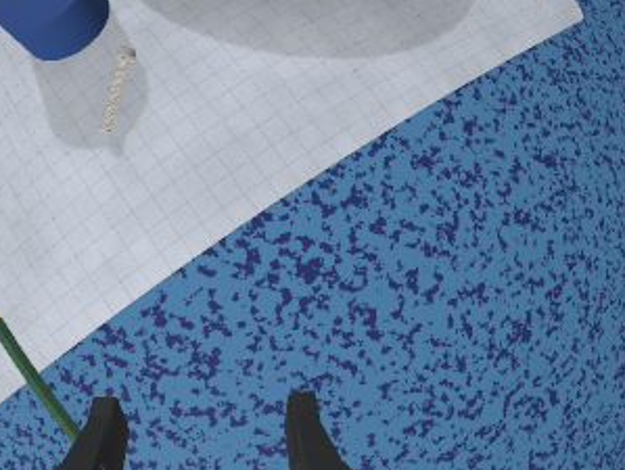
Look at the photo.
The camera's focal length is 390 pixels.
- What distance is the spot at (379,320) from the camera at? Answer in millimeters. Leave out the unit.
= 174
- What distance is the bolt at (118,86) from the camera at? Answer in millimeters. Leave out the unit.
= 158
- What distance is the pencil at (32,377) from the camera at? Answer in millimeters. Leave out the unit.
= 140
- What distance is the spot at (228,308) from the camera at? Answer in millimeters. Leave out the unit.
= 165
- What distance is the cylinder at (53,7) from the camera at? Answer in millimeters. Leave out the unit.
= 131
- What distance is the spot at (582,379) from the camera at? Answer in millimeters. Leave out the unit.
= 193
